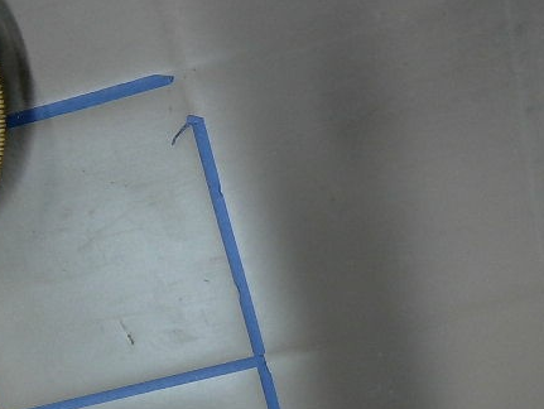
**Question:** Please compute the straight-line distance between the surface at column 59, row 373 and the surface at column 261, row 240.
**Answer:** about 0.203 m

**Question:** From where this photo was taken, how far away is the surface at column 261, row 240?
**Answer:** about 0.459 m

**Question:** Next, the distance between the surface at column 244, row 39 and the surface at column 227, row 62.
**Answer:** about 0.020 m

